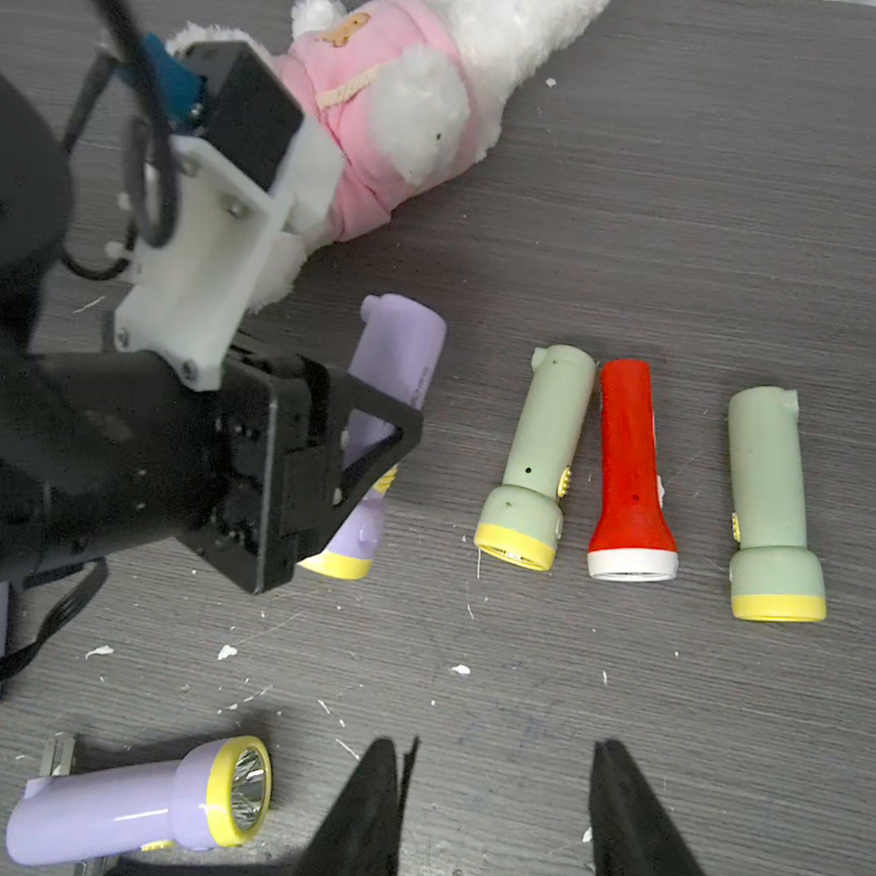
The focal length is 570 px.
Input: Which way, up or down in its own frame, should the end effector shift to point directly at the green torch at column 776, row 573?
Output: down
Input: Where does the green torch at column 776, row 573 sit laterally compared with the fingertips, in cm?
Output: right: 13.4
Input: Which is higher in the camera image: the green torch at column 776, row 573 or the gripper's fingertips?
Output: The green torch at column 776, row 573.
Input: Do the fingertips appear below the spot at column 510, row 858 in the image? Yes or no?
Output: No.
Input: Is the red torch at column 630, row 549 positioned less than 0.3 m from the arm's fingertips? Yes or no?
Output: Yes.
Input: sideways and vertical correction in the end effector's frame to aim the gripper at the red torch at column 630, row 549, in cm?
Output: right: 6.0, down: 8.5
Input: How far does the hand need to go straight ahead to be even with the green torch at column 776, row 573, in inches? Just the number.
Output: 6.6
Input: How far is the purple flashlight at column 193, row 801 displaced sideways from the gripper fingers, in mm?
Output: left: 151
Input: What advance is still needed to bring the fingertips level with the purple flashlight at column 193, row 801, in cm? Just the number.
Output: 10.6
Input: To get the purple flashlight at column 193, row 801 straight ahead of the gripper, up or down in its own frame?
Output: down
